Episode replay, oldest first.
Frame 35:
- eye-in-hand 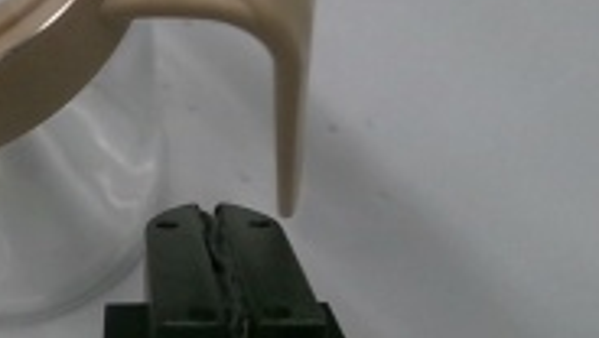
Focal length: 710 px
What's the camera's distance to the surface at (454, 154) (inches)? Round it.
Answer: 8 in.
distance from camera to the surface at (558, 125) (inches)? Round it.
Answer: 8 in.
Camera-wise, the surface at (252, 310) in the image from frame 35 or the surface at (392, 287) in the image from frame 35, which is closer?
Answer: The surface at (252, 310) in the image from frame 35.
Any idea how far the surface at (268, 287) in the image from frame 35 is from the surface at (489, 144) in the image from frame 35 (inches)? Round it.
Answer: 5 in.
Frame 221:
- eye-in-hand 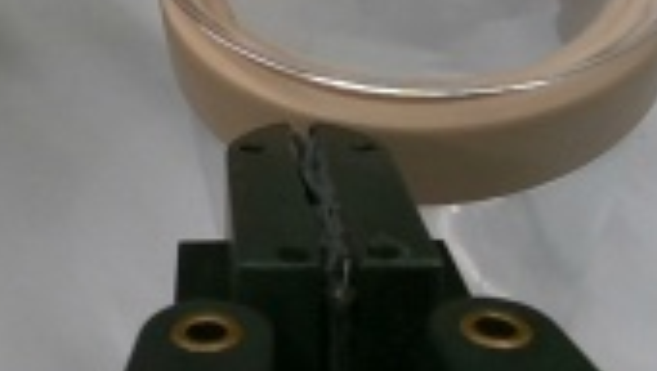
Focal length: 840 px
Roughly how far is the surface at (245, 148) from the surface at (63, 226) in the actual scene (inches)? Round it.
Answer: 5 in.
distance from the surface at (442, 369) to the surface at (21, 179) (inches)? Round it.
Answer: 7 in.
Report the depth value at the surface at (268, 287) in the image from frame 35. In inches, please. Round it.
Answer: 3 in.
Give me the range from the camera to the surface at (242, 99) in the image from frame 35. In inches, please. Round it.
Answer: 8 in.
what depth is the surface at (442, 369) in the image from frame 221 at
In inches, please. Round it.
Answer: 3 in.
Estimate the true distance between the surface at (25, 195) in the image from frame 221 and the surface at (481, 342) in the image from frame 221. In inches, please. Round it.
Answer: 7 in.
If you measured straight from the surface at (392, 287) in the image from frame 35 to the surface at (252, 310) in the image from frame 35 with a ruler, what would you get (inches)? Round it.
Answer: 4 in.
